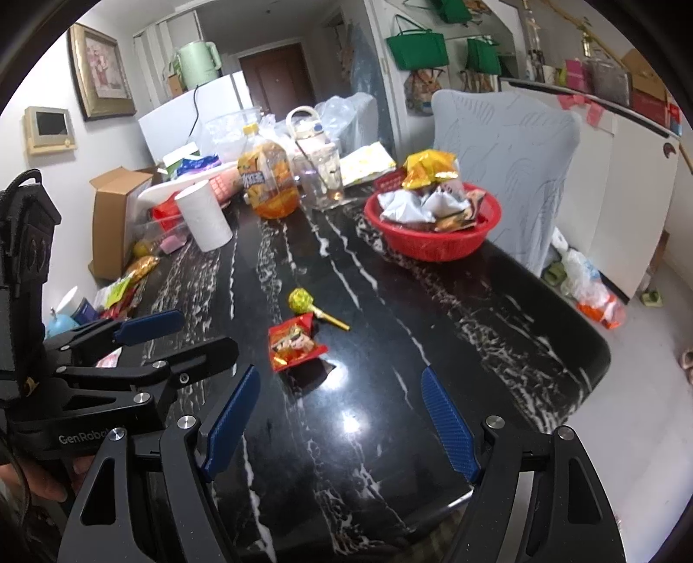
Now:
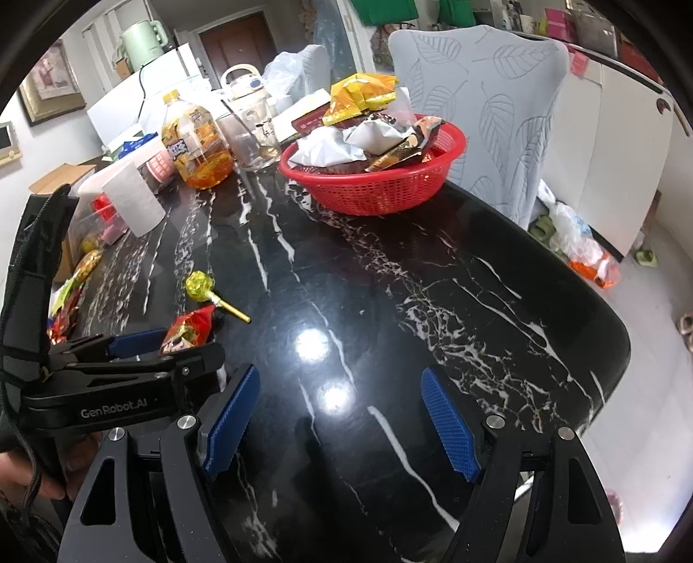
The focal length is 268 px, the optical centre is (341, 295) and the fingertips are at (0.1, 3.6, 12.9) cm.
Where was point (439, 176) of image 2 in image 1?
[482, 237]
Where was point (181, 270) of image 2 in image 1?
[268, 286]
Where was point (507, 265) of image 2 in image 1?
[525, 300]
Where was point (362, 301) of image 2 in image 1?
[432, 320]
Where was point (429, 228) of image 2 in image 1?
[472, 273]
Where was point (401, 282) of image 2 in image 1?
[457, 309]
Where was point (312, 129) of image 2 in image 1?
[390, 189]
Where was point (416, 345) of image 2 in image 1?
[468, 348]
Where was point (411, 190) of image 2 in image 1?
[463, 246]
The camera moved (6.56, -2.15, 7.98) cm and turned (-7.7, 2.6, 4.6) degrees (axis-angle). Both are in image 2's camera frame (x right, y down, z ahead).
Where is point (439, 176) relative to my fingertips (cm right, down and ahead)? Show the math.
Same point in image 1: (482, 237)
Lens distortion: too large to triangulate
Depth ≈ 18.7 cm
Right of the camera ≈ 7.8 cm
Down from the camera ≈ -9.5 cm
Offset = (right, down, depth) - fingertips = (7.8, -9.5, 18.7) - (0.1, 3.6, 12.9) = (7.7, -13.1, 5.8) cm
Is that point where the fingertips would close? no
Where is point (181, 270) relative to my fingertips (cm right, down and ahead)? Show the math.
Same point in image 1: (268, 286)
Lens distortion: too large to triangulate
Depth ≈ 26.5 cm
Right of the camera ≈ -18.2 cm
Down from the camera ≈ -3.0 cm
Offset = (right, down, depth) - fingertips = (-18.2, -3.0, 26.5) - (0.1, 3.6, 12.9) = (-18.3, -6.6, 13.6) cm
Is that point where the fingertips would close? no
